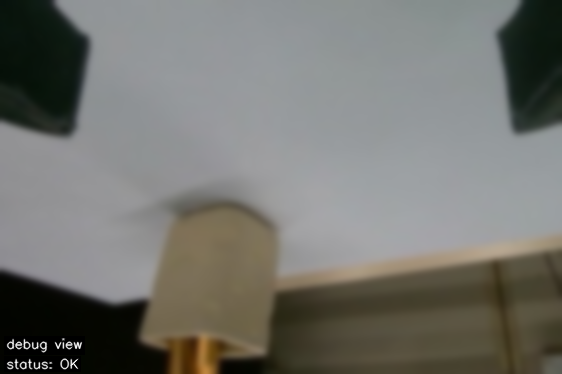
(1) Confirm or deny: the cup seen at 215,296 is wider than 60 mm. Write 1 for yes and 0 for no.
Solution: 1
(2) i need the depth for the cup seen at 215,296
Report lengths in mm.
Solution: 335 mm
